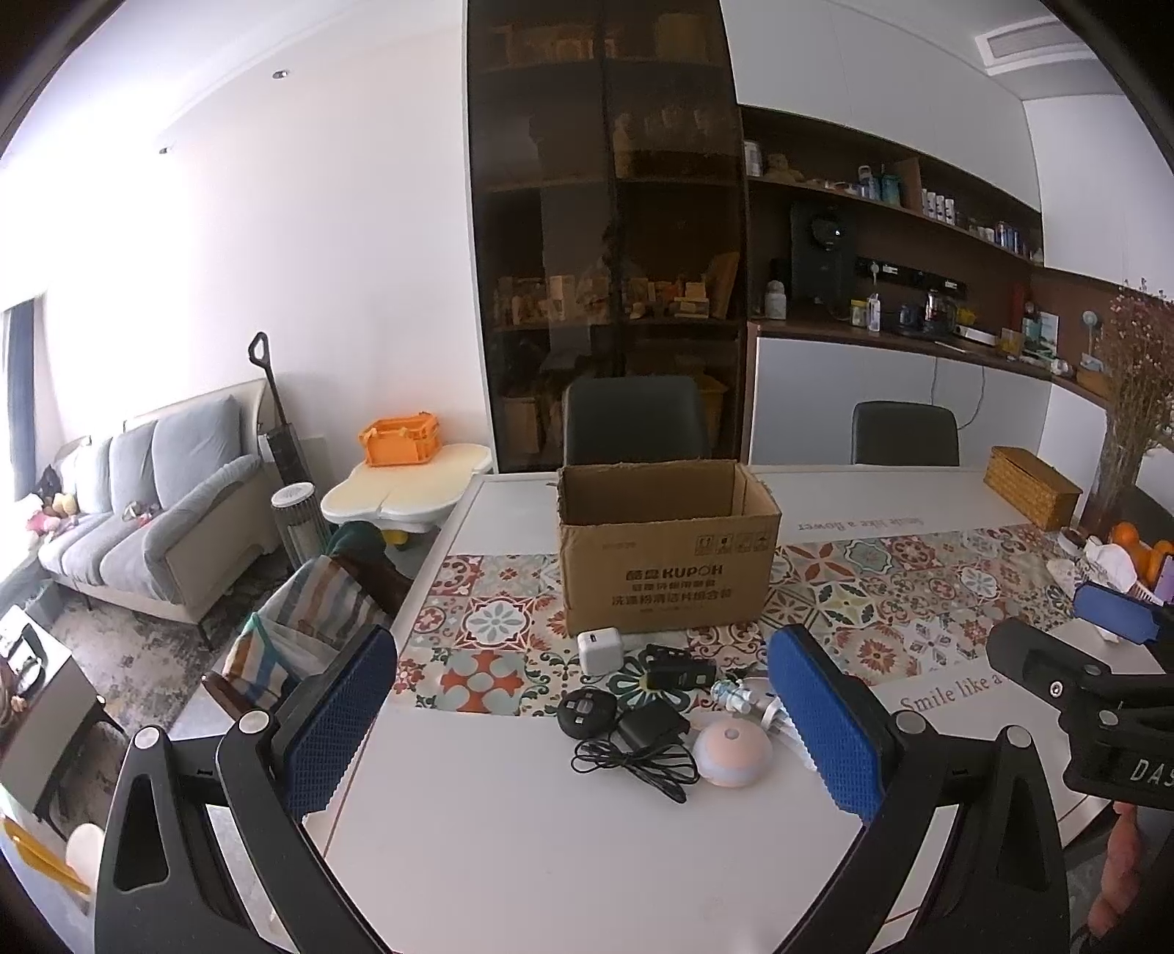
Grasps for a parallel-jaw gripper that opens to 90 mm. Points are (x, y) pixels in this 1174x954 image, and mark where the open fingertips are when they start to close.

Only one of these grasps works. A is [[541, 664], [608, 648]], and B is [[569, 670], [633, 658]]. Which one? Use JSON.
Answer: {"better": "B", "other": "finger_hits_object"}

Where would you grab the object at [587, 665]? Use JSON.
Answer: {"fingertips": [[565, 664], [636, 655]]}

